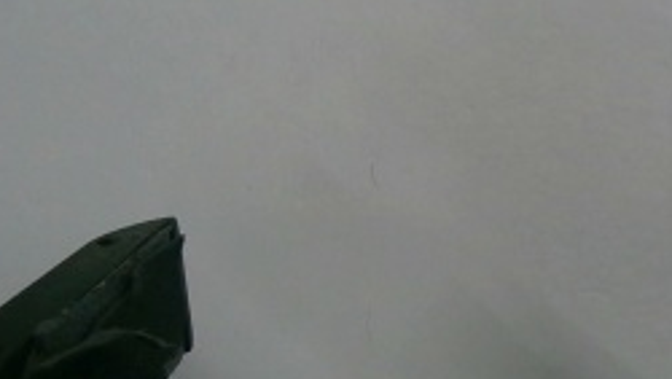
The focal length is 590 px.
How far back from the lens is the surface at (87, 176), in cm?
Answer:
18.1 centimeters.
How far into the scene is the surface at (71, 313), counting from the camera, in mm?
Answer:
68 millimeters.
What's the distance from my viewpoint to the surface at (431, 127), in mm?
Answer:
166 millimeters.
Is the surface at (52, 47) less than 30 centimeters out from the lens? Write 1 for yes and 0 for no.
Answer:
1
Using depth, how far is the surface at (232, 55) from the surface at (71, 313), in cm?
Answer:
13.4 centimeters.
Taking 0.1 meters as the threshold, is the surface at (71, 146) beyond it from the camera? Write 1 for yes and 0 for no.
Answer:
1
